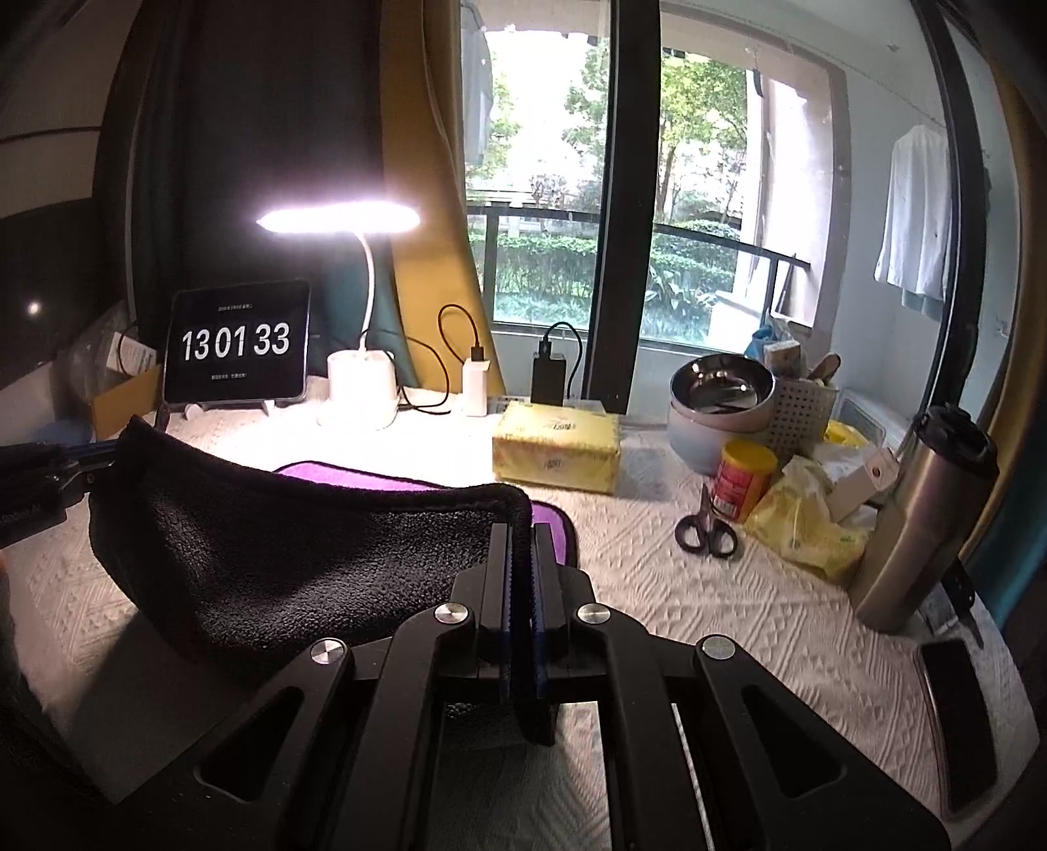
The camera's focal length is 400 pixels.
**Question:** Is the 21cm opening of the gripper too small for the yellow tissue box at (543,444)? Reply YES or NO.
**Answer:** NO

**Question:** Relative to the desk lamp at (361,376), where is the yellow tissue box at (543,444) along the camera's left/right, up/down and forward/back axes?
**Answer:** Right: 22.1cm, then down: 8.0cm, then back: 11.2cm

